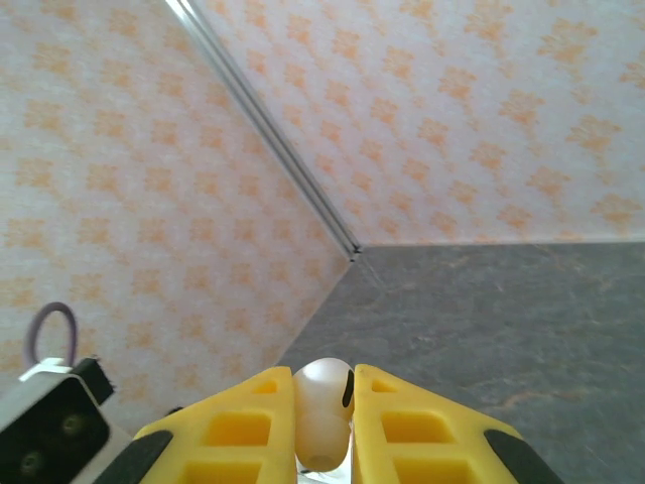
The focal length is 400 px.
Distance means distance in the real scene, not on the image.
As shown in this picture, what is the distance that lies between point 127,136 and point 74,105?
0.299 feet

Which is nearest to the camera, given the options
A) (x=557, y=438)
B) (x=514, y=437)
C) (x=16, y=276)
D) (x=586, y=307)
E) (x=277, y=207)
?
(x=514, y=437)

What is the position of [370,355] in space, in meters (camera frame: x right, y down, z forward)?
(0.073, 0.194, 0.655)

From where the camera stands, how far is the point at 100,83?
0.678m

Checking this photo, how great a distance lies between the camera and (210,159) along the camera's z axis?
2.626 ft

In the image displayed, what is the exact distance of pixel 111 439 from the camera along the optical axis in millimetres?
184

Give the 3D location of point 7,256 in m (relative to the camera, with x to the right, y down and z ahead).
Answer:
(-0.485, 0.027, 0.593)

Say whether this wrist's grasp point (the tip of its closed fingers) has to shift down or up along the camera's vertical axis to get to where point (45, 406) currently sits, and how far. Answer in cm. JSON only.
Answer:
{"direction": "down", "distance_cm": 3.4}

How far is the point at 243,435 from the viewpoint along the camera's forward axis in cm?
7.2

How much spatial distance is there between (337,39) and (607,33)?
0.370 meters

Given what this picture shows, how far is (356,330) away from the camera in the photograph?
72.8 cm

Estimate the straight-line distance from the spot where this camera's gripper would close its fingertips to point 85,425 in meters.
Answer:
0.141

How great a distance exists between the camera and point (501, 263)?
25.47 inches

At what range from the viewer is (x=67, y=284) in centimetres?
64.0

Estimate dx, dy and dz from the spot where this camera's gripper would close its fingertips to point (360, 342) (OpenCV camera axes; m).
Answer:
(0.059, 0.147, 0.601)

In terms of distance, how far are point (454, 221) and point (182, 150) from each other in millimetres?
542

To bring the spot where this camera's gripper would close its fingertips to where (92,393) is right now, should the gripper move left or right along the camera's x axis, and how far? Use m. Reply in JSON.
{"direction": "left", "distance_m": 0.113}

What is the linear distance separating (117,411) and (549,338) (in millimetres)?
696

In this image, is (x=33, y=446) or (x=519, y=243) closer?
(x=33, y=446)

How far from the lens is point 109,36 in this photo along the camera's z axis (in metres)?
0.690

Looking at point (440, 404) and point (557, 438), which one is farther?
point (557, 438)

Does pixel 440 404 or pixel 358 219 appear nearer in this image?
pixel 440 404

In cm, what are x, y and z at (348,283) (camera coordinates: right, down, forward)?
(4.7, 9.9, 86.5)

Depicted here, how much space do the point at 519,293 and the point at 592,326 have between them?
0.366ft

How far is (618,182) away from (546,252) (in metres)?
0.140

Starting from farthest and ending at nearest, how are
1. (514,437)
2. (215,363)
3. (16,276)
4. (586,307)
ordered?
(215,363)
(16,276)
(586,307)
(514,437)

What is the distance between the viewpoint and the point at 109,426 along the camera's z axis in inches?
7.23
